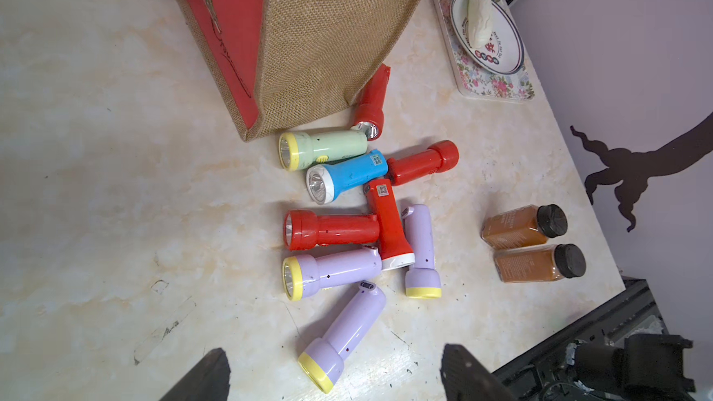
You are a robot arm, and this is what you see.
In the end effector's own frame, reaching the bag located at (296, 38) takes a move of 3.3 cm left, 10.7 cm up and 22.2 cm forward.
Between the lilac flashlight located at (328, 350) and the red flashlight located at (432, 162), the end effector is closest to the lilac flashlight.
